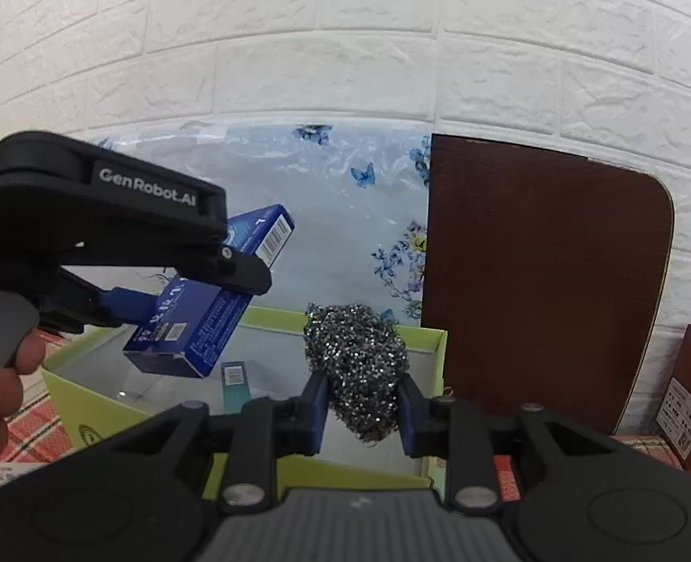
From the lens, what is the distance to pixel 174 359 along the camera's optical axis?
0.536 feet

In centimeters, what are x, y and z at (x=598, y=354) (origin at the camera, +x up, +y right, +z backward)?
(-6.2, 21.4, -28.3)

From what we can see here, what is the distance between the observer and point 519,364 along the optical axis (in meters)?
0.304

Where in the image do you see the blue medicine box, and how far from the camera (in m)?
[208,307], 0.173 m

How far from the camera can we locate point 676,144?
0.238 m

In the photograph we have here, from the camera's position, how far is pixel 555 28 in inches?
9.52

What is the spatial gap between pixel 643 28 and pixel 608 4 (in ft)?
0.127

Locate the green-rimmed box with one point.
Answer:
(428, 344)

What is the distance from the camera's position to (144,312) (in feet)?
0.646

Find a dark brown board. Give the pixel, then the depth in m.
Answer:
[545,279], 0.282 m

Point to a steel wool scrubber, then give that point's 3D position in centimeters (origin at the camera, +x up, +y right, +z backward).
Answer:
[355,366], at (-2.9, 0.3, -13.1)

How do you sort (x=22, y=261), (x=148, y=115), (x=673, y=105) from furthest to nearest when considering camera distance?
(x=148, y=115), (x=673, y=105), (x=22, y=261)

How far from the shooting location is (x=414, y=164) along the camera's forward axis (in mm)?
282

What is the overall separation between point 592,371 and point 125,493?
0.346 metres

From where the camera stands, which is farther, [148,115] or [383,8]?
[148,115]

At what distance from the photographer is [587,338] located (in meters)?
0.283

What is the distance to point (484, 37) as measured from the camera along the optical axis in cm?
26.1

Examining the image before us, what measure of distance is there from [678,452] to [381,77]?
42.1cm

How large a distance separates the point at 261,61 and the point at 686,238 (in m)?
0.416

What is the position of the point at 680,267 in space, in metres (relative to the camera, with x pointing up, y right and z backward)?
(0.014, 0.305, -0.266)

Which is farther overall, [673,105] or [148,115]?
[148,115]
